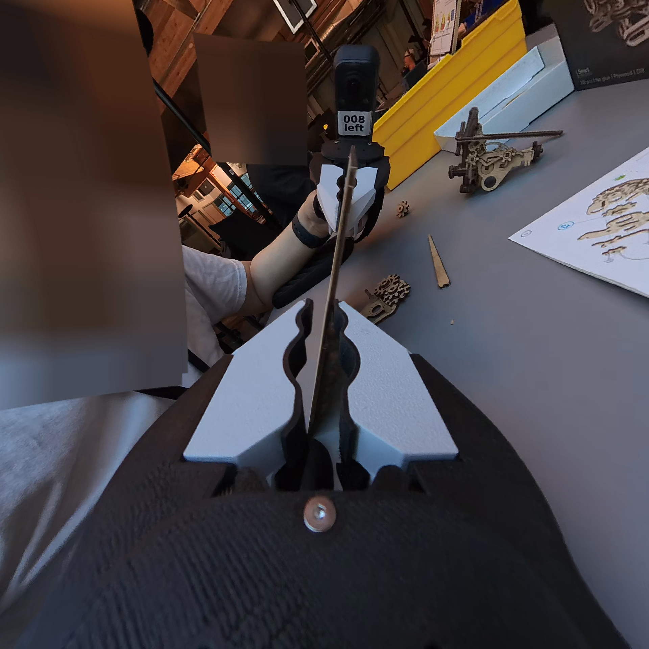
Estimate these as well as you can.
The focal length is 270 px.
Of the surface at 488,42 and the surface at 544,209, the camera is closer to the surface at 544,209.
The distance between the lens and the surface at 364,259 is 0.383 meters.
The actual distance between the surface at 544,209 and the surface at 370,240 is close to 0.242 meters.
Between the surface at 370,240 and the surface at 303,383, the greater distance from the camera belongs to the surface at 370,240.
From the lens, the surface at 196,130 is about 1.553 meters away.
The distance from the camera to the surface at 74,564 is 0.047 meters.
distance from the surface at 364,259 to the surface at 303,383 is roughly 0.205 meters
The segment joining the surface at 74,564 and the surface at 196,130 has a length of 2.012 meters.
